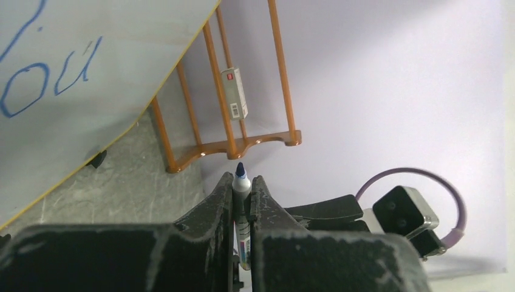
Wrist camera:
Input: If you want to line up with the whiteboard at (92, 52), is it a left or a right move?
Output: left
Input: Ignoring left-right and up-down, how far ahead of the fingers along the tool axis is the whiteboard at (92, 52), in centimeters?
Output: 7.0 cm
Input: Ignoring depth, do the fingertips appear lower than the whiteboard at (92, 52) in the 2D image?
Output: yes
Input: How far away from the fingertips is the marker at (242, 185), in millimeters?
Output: 34 mm
